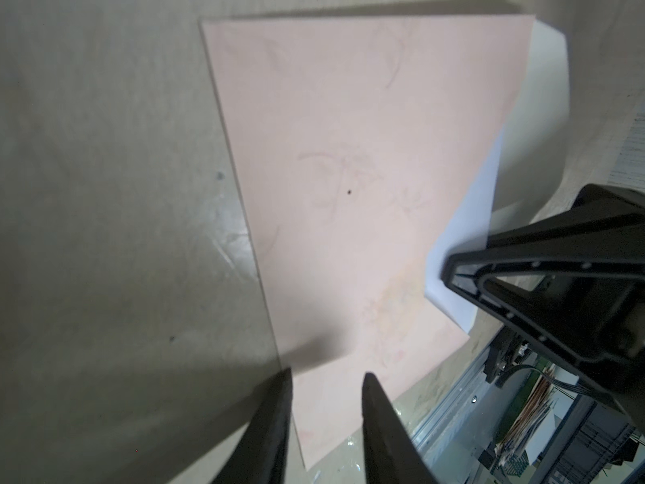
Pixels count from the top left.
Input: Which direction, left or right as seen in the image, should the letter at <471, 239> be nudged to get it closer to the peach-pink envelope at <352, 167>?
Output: left
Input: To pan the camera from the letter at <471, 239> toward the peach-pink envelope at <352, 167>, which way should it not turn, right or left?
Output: right
